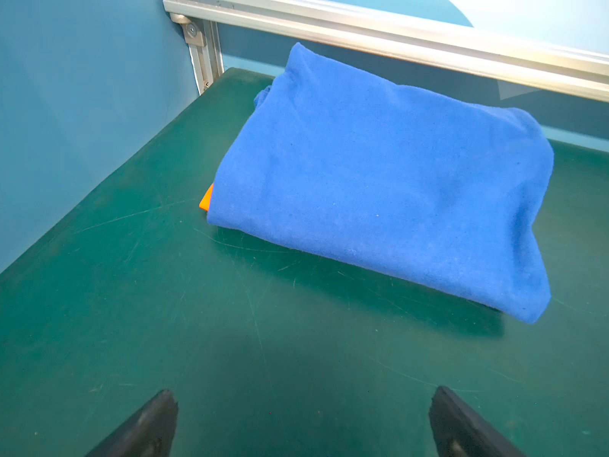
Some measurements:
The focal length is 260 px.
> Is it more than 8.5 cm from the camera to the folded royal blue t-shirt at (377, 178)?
yes
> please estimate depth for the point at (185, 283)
Roughly 18.2 cm from the viewpoint.
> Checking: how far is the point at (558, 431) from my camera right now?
The depth is 14.1 cm.
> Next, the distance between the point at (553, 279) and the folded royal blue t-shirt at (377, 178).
About 16.0 cm apart.
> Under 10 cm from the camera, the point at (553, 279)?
no
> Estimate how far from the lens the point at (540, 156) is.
The camera is 19.4 cm from the point at (540, 156).
